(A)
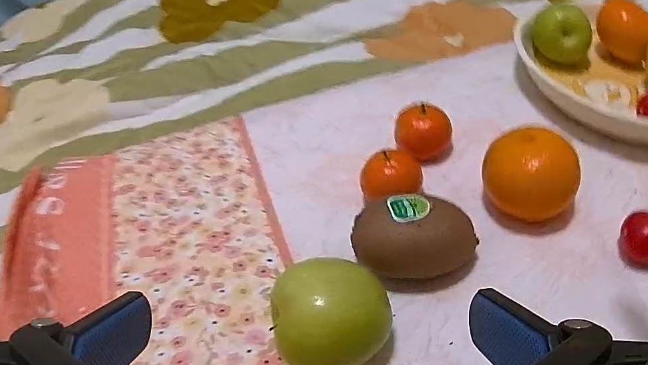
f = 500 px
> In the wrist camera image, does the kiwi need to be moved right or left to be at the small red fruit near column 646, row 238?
right
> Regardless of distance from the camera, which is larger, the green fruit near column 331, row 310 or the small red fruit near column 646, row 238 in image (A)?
green fruit
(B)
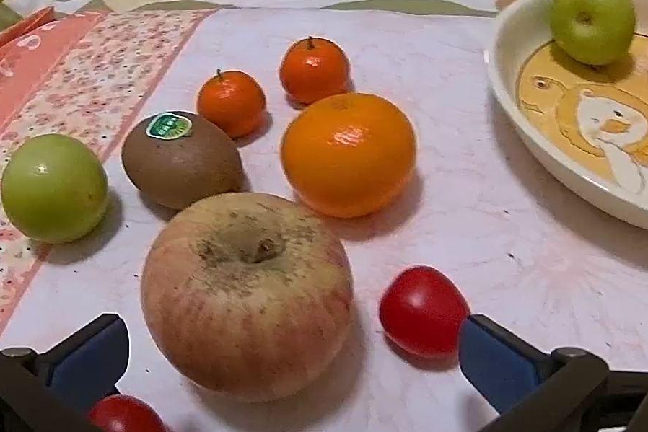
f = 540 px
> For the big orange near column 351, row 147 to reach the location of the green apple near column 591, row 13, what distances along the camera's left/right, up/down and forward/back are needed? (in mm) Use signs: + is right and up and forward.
(+141, +80, +32)
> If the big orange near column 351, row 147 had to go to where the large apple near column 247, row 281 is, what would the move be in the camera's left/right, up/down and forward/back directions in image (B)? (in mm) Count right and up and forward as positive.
(-38, -44, -63)
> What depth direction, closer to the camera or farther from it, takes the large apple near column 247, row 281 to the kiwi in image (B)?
farther
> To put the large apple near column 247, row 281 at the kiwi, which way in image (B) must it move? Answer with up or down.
up
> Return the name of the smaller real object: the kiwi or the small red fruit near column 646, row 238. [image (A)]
small red fruit
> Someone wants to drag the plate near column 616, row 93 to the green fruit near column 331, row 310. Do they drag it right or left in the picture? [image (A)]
left
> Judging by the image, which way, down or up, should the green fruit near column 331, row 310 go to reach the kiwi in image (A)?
up
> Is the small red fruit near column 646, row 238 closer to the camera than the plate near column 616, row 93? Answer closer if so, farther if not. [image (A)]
closer
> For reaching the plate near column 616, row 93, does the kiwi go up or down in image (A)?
up
